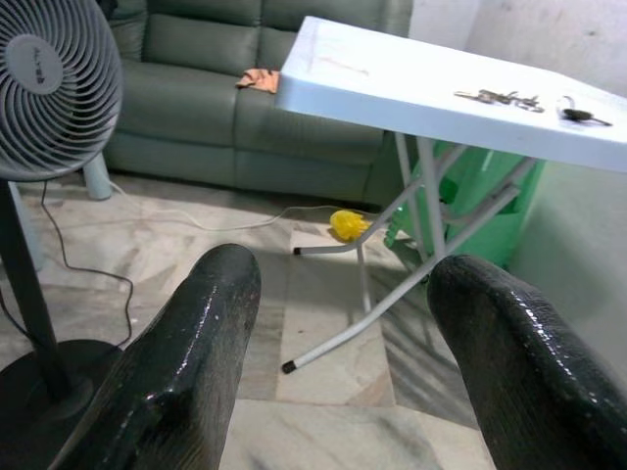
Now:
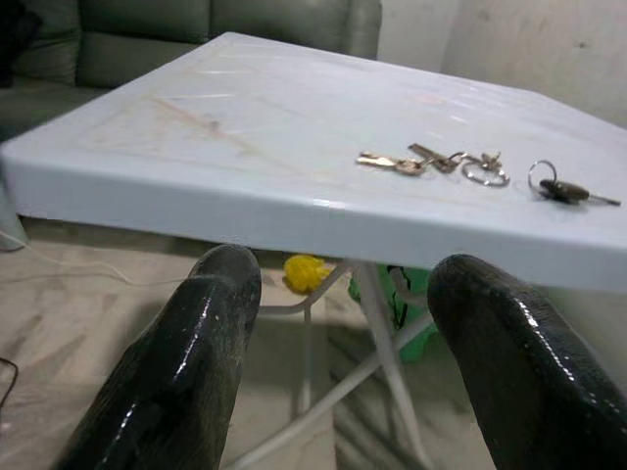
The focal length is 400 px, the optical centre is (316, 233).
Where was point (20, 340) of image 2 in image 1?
[126, 264]
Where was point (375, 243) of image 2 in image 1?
[474, 132]
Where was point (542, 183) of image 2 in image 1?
[564, 110]
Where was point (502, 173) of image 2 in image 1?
[538, 106]
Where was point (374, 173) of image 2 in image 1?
[466, 99]
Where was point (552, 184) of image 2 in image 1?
[570, 110]
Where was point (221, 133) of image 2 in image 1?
[370, 74]
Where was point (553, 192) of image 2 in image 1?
[571, 114]
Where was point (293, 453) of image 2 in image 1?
[352, 352]
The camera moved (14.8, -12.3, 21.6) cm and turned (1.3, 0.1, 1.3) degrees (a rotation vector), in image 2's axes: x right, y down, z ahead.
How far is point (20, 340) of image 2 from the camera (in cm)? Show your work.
In image 1: (126, 264)
Lens distortion: small
With the camera's turn undone = (126, 264) rotated by (-1.3, -0.1, -1.3) degrees = (126, 278)
Disparity in x = 126 - 20 = 106 px
Pixels from centre = 126 - 316 = -190 px
Depth = (focal length · move right - pixels from centre · move ahead) / disparity = (400 · 14.8 - (-190) · 21.6) / 106 = (5920 - (-4104)) / 106 = 10024 / 106 = 94.6 cm
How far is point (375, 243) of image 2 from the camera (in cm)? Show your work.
In image 1: (474, 132)
Lens distortion: small
With the camera's turn undone = (474, 132) rotated by (-1.3, -0.1, -1.3) degrees = (470, 138)
Disparity in y = 138 - 243 = -105 px
Pixels from centre = 138 - 233 = -95 px
Depth = (focal length · move down - pixels from centre · move ahead) / disparity = (400 · (-12.3) - (-95) · 21.6) / (-105) = (-4920 - (-2052)) / (-105) = -2868 / (-105) = 27.3 cm
